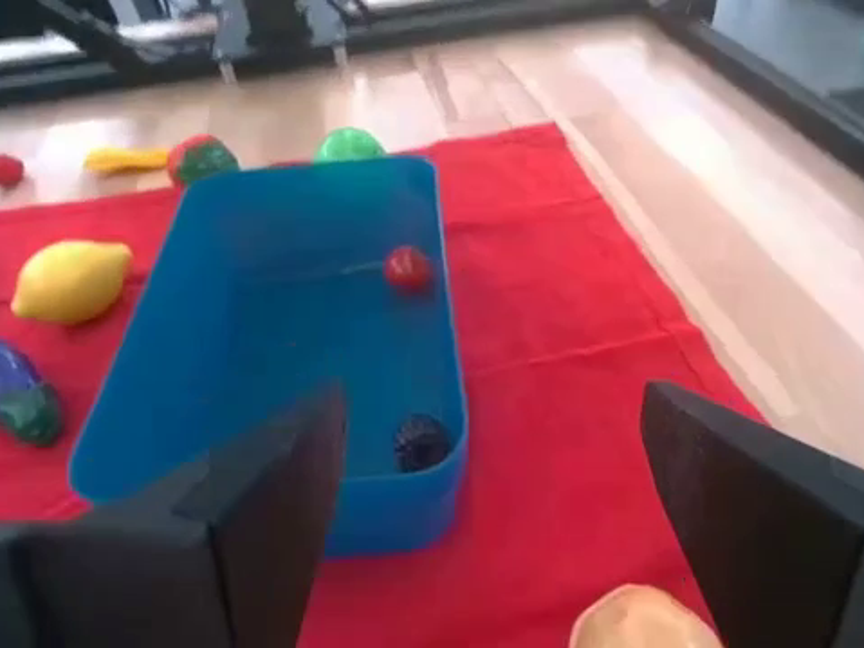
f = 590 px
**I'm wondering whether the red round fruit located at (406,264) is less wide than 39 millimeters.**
Yes.

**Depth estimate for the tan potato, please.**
Approx. 171 millimeters.

